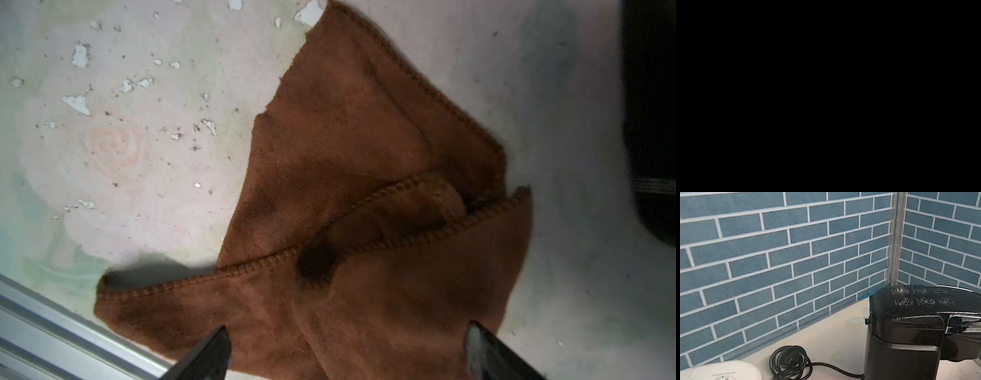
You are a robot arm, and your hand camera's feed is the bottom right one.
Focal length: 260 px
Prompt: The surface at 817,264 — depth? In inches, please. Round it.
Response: 30

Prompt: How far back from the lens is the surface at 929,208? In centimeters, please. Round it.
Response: 81

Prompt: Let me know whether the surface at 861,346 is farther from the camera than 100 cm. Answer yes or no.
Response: no

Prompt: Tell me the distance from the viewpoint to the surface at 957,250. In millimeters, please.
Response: 772

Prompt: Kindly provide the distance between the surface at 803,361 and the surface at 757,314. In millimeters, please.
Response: 181

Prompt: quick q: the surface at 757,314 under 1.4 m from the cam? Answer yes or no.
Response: yes

